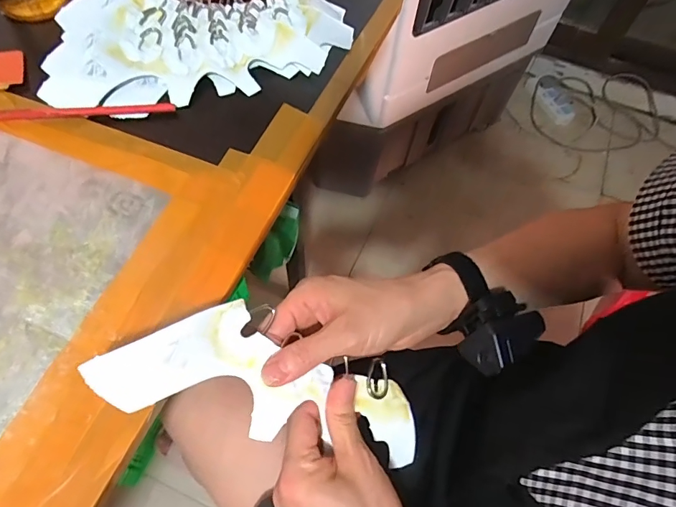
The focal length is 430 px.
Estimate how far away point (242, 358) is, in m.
0.276
